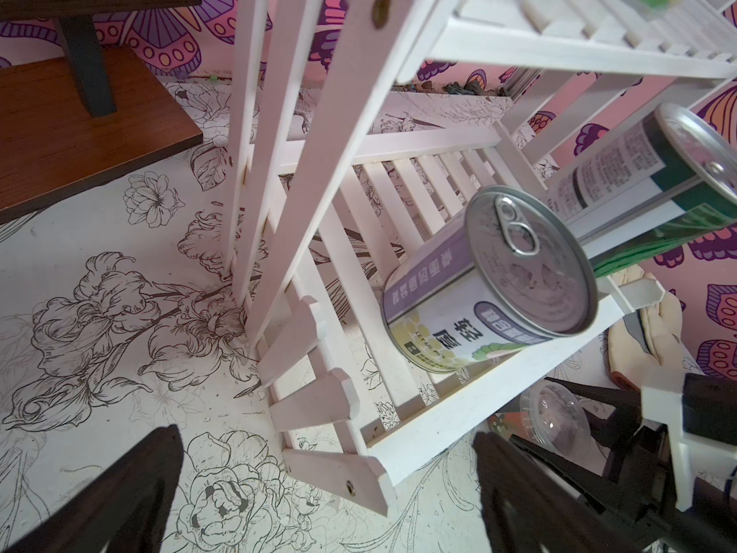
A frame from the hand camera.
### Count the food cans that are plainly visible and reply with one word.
Two

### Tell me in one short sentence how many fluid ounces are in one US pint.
One US pint contains 16 US fluid ounces.

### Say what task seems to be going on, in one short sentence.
A robot seems to be handling cans at a small white rack.

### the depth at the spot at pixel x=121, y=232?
26.6 cm

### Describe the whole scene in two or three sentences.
A small white slatted rack stands on a surface covered with black-and-white floral line drawings, with food cans on and around it. Dark gripper parts reach in from the bottom and right edges, and a clear plastic container sits near the lower right. Behind the rack is a pink backdrop with purple butterfly patterns, and a brown wooden stand is at the upper left.

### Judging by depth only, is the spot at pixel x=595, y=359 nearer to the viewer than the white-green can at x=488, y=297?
No

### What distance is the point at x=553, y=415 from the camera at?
33.1 cm

